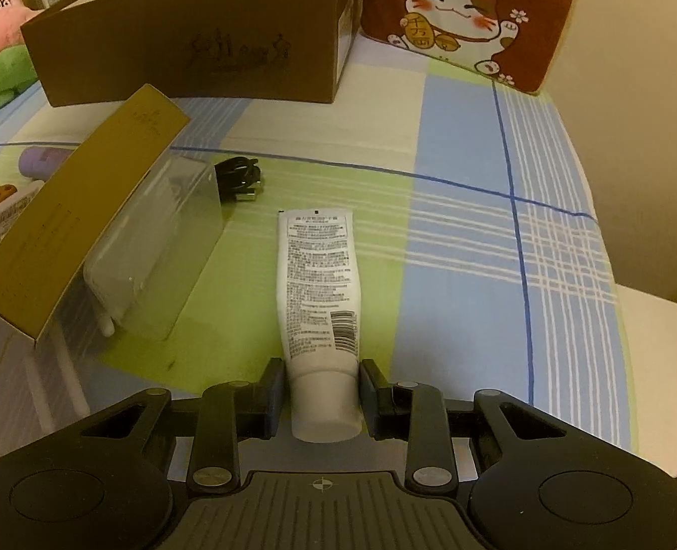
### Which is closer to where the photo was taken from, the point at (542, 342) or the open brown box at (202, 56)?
point at (542, 342)

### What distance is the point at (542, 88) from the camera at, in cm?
35.9

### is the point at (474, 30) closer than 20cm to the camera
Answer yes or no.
no

